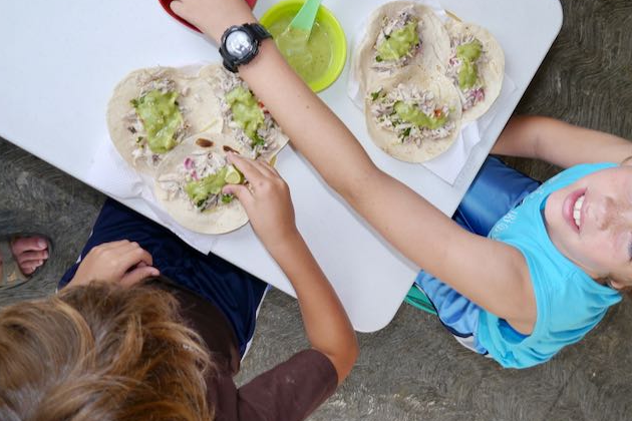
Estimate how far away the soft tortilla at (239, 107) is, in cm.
110.4
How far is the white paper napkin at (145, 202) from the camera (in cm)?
105.9
